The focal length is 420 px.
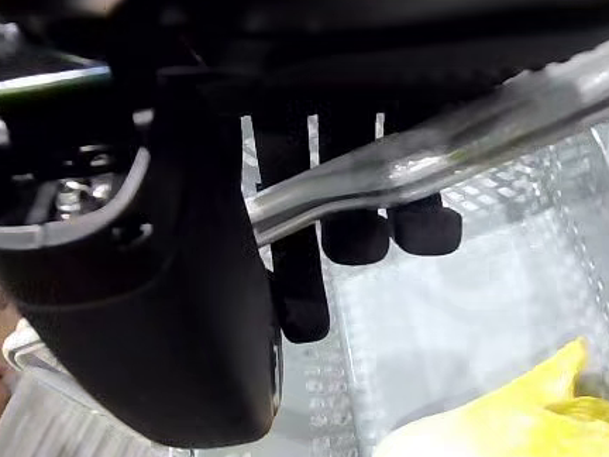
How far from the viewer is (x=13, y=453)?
1114mm

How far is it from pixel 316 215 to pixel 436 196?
0.122 ft

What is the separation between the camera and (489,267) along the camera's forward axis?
356mm

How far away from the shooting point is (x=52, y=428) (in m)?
1.076

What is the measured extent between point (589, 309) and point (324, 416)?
206 mm

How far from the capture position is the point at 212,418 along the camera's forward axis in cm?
8.1

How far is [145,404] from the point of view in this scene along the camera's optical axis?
7.4 cm

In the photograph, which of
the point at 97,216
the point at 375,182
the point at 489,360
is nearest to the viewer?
the point at 97,216

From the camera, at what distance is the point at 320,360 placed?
36.6cm

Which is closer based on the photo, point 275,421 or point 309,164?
point 309,164

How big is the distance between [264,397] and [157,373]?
0.094ft

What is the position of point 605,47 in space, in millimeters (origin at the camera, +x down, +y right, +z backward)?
(-29, 48, -68)

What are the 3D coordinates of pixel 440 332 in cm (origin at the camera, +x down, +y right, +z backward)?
(8.9, 11.6, -37.2)

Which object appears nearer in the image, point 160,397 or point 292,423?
point 160,397

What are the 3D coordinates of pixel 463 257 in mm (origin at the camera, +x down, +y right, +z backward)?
(25, 137, -373)

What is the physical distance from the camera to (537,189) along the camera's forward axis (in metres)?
0.294

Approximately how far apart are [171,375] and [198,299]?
0.015 metres

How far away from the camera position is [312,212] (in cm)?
9.4

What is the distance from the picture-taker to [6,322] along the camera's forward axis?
1.431m

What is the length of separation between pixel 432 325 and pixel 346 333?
0.085 meters

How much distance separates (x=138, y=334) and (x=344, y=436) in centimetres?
33.5

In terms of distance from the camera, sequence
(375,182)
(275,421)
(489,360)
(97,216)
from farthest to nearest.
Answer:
(489,360)
(275,421)
(375,182)
(97,216)

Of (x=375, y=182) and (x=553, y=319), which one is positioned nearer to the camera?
(x=375, y=182)
